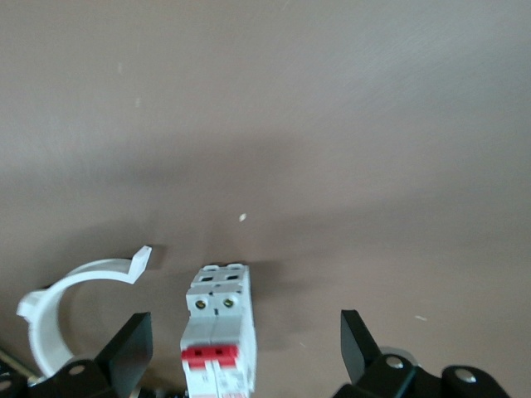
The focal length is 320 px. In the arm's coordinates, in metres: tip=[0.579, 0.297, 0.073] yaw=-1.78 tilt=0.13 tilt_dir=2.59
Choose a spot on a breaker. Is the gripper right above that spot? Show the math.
Breaker: pixel (216, 332)
Going straight down, the gripper lands at: (256, 256)
Gap right in the image: about -0.020 m
Gap up in the image: about -0.022 m
Image right, in the arm's axes = (cos(yaw), sin(yaw)) = (cos(-1.78), sin(-1.78)) = (-0.208, -0.978)
Image up, in the arm's axes = (-sin(yaw), cos(yaw)) = (0.978, -0.208)
Move = gap right * image right + gap up * image up = -0.020 * (-0.208, -0.978) + (-0.022) * (0.978, -0.208) = (-0.017, 0.024) m
New position = tip + move = (0.579, 0.297) + (-0.017, 0.024) = (0.562, 0.321) m
Distance to move = sqrt((-0.017)^2 + 0.024^2) = 0.029 m
Lined up (within 0.02 m)? 0.029 >= 0.02, so no
